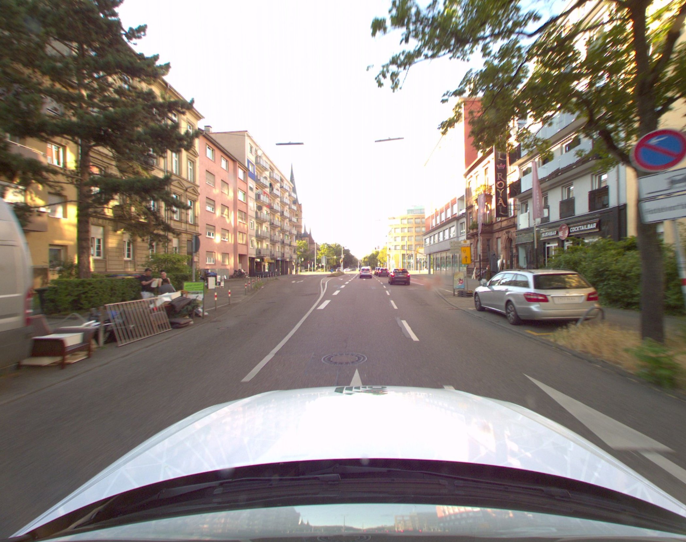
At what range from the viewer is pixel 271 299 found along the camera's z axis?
1724cm

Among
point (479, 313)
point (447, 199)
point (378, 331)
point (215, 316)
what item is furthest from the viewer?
point (447, 199)

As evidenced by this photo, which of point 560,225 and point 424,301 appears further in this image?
point 560,225

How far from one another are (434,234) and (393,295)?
42102 mm

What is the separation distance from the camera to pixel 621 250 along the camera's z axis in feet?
43.9

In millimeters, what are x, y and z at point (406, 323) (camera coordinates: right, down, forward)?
(1748, 1432, 8703)

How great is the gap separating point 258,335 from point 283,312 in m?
4.02

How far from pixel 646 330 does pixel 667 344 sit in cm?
45

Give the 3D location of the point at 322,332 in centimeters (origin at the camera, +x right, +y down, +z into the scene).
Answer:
(-48, 146, 769)

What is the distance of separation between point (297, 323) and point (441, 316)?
449 centimetres

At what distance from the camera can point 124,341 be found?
7673 mm

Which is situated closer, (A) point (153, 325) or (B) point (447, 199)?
(A) point (153, 325)

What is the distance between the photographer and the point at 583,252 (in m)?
13.9

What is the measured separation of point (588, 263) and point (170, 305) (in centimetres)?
1459

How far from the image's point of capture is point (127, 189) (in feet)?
38.6

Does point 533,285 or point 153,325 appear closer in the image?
point 533,285

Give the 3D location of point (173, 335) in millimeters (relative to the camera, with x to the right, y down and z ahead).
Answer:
(-4417, 1666, 8544)

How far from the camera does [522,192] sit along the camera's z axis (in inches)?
945

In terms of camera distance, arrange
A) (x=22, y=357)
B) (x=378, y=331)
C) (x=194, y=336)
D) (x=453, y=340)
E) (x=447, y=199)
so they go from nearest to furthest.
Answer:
(x=22, y=357)
(x=453, y=340)
(x=378, y=331)
(x=194, y=336)
(x=447, y=199)

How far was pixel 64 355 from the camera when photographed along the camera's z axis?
19.8 ft

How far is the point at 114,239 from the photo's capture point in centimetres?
2191

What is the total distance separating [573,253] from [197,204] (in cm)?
3152

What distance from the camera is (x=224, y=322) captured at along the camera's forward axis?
34.2ft
